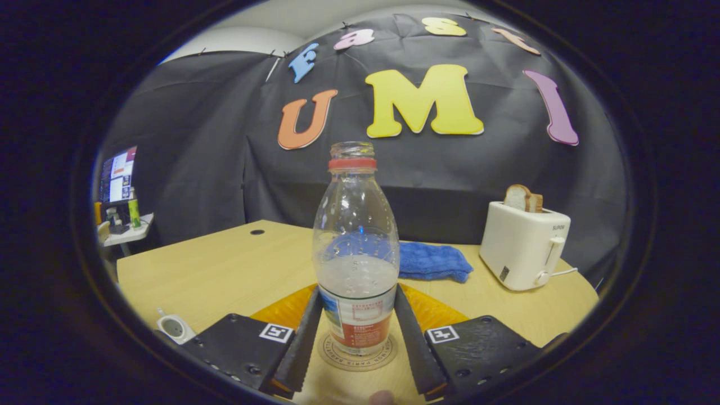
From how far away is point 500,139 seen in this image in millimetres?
330

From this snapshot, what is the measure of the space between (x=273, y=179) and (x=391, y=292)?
2.690ft

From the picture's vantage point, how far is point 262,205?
2.797 ft

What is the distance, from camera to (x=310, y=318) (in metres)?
0.085

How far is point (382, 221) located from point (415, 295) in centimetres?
6.8

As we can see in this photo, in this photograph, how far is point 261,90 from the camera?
0.872 meters

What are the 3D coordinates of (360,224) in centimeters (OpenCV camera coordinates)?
(0.0, 1.1, 10.1)

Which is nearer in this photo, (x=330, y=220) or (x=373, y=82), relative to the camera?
(x=330, y=220)

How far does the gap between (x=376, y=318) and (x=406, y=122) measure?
1.714 ft

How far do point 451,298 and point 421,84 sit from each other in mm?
642

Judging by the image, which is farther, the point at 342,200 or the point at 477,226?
the point at 477,226

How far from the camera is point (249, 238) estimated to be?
55.3 centimetres

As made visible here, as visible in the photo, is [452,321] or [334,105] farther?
[334,105]

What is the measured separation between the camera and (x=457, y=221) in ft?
1.454

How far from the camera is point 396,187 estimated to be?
0.491m

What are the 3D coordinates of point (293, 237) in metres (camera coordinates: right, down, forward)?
(-0.233, 0.120, 0.583)

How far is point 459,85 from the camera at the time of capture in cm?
35.3

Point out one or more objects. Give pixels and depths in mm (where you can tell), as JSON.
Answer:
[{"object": "water bottle", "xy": [355, 264]}, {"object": "blue cloth", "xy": [430, 261], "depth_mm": 364}, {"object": "coaster", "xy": [359, 363]}, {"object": "white toaster", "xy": [523, 244]}]
